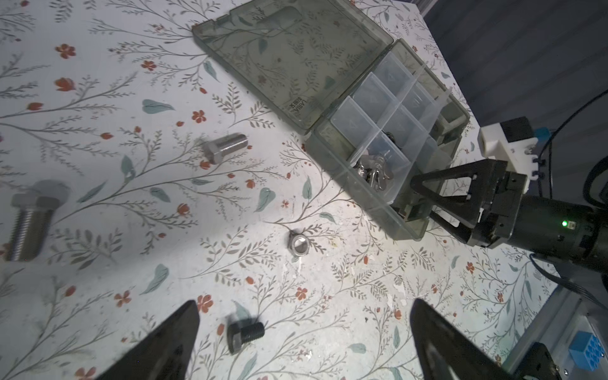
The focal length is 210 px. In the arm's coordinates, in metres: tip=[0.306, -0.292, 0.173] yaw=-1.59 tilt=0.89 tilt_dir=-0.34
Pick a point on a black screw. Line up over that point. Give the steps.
Black screw: at (239, 335)
Spot straight below the gripper: (250, 292)
Gap right in the picture ≈ -0.010 m
Gap up in the picture ≈ -0.033 m
Picture right, in the arm's axes = (cos(yaw), sin(yaw)) = (cos(-1.59), sin(-1.59)) = (-0.019, -1.000)
Picture up, in the arm's axes = (-sin(yaw), cos(yaw)) = (1.000, -0.019)
Move = gap right × picture right + gap up × picture up = -0.010 × (-0.019, -1.000) + (-0.033) × (1.000, -0.019) = (-0.033, 0.011) m
New position = tip + move = (0.306, -0.292) + (-0.033, 0.011) = (0.273, -0.281) m
Distance to move = √((-0.033)² + 0.011²) = 0.035 m
Lined up already (within 0.02 m)? 0.035 ≥ 0.02, so no
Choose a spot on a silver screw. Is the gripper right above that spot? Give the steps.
Silver screw: at (218, 148)
Spot straight below the gripper: (250, 292)
Gap right in the picture ≈ -0.050 m
Gap up in the picture ≈ 0.142 m
Picture right, in the arm's axes = (cos(yaw), sin(yaw)) = (cos(-1.59), sin(-1.59)) = (-0.019, -1.000)
Picture up, in the arm's axes = (-sin(yaw), cos(yaw)) = (1.000, -0.019)
Move = gap right × picture right + gap up × picture up = -0.050 × (-0.019, -1.000) + 0.142 × (1.000, -0.019) = (0.143, 0.047) m
New position = tip + move = (0.306, -0.292) + (0.143, 0.047) = (0.449, -0.245) m
Distance to move = √(0.143² + 0.047²) = 0.151 m
Lined up (within 0.02 m)? 0.151 ≥ 0.02, so no
